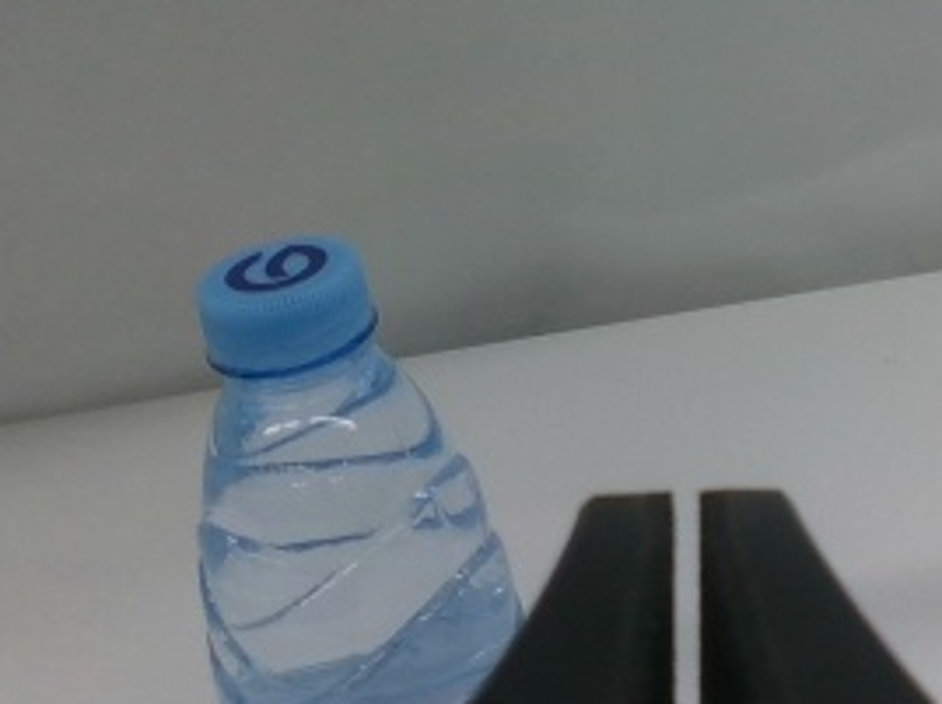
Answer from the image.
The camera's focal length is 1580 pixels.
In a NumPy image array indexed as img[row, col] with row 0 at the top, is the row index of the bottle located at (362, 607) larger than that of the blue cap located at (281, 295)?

Yes

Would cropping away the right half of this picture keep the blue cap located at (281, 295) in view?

Yes

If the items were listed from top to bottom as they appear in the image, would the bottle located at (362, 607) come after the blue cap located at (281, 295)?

Yes

